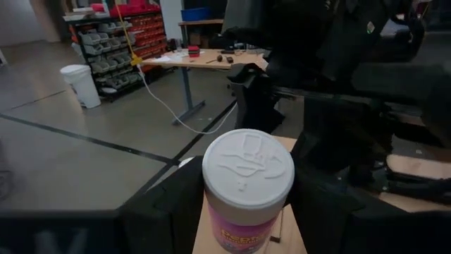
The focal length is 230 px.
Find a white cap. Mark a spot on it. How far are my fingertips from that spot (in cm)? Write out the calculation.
Where the fingertips would meet: at (248, 169), depth ≈ 11.0 cm
White cap: at (248, 165), depth ≈ 9.0 cm
Forward = object depth - fingertip depth = 9.0 - 11.0 = -2.0 cm
Right of the fingertips ≈ -0.2 cm
Down from the fingertips ≈ -0.5 cm
Distance = √(forward² + right² + down²) = √((-2.0)² + (-0.2)² + (-0.5)²) = 2.1 cm
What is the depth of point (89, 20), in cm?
359.3
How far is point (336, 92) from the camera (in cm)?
15.0
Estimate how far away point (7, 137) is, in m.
2.842
